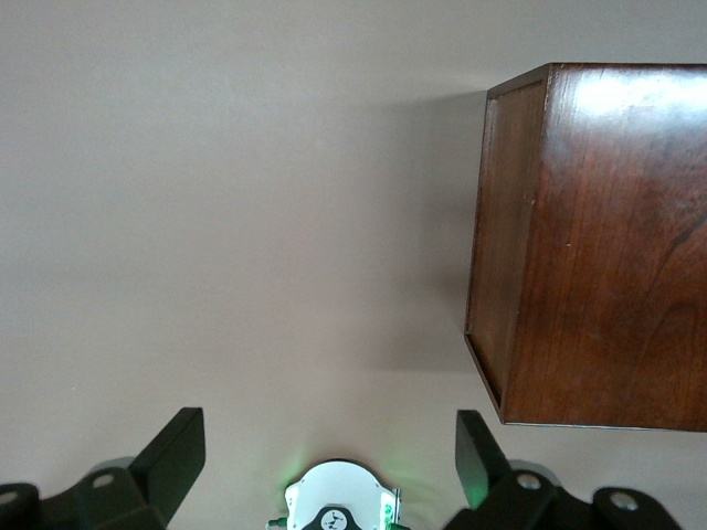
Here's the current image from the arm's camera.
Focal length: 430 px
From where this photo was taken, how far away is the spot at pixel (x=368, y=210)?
The camera is 59.7 cm from the spot at pixel (x=368, y=210).
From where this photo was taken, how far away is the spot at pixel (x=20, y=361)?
The camera is 69.4 cm from the spot at pixel (x=20, y=361).
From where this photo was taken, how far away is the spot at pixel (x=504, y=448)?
The camera is 70.1 cm from the spot at pixel (x=504, y=448).
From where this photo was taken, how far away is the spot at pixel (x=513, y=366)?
The camera is 42.4 cm from the spot at pixel (x=513, y=366).
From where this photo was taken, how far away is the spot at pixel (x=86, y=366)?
The camera is 69.1 cm from the spot at pixel (x=86, y=366).
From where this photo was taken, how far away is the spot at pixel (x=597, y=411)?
The camera is 43.3 cm from the spot at pixel (x=597, y=411).
